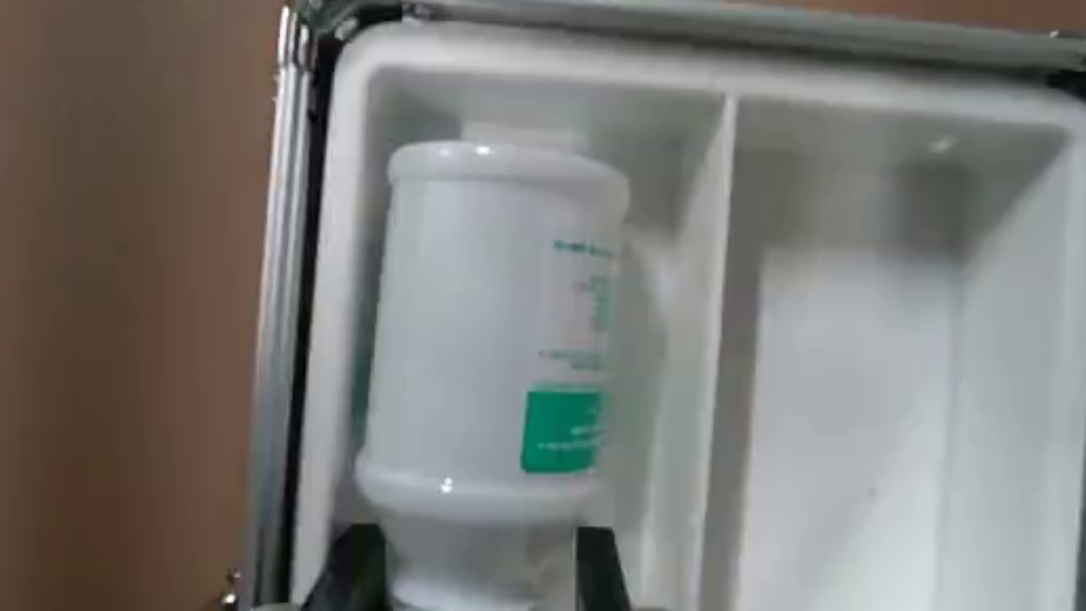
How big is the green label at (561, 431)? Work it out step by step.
True span ≈ 1.4 cm
Endpoints: (561, 388), (561, 472)
Span in pixels = 472 - 388 = 84 px
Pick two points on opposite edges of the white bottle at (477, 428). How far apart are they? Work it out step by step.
True span ≈ 4.0 cm
Endpoints: (368, 417), (598, 442)
Span in pixels = √((598 - 368)² + (442 - 417)²) = 231 px
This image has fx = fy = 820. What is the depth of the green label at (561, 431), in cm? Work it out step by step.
Distance = focal length · true span / span in pixels = 820 · 1.4 / 84 = 13.7 cm
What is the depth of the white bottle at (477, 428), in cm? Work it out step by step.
Distance = focal length · true span / span in pixels = 820 · 4.0 / 231 = 14.2 cm
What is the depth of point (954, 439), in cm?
18.0
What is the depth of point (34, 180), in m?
0.25
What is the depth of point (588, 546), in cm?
13.7
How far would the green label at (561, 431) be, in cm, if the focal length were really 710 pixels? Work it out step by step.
Distance = focal length · true span / span in pixels = 710 · 1.4 / 84 = 11.8 cm
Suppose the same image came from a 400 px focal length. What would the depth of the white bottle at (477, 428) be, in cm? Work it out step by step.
Distance = focal length · true span / span in pixels = 400 · 4.0 / 231 = 6.9 cm
